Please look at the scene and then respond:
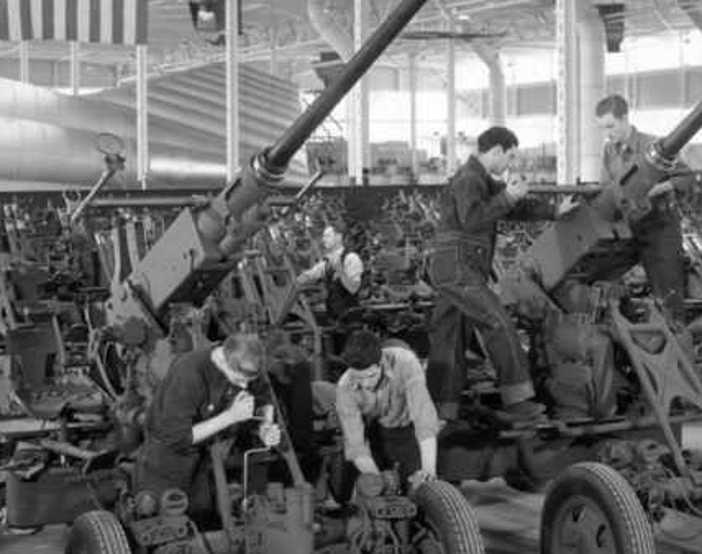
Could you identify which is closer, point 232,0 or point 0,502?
point 0,502

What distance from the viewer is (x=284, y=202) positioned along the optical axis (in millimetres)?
8521

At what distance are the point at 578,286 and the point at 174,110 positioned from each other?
1157 inches

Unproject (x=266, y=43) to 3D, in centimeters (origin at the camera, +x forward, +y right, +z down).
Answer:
(5567, -328, -908)

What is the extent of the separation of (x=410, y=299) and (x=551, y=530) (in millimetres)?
5847

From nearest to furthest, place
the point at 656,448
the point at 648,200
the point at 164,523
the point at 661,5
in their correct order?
the point at 164,523, the point at 656,448, the point at 648,200, the point at 661,5

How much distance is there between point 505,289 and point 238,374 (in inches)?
107

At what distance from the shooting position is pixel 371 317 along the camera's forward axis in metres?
11.4

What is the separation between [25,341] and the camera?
9.64 meters

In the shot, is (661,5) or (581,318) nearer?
(581,318)

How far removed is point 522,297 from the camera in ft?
25.6

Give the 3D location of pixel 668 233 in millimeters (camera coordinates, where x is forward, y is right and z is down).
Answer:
(8159, 1819, -249)

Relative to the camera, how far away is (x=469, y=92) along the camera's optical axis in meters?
67.5

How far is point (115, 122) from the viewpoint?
3510cm

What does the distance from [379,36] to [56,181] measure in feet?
91.8

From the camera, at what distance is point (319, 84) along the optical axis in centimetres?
6671

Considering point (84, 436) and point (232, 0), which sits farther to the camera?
point (232, 0)

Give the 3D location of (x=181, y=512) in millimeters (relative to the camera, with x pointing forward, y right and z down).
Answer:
(5353, -626, 869)

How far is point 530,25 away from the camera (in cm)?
5222

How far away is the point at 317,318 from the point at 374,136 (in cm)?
5608

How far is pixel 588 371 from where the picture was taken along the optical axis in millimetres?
7255

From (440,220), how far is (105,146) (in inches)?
130

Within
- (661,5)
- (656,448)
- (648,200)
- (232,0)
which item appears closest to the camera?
(656,448)
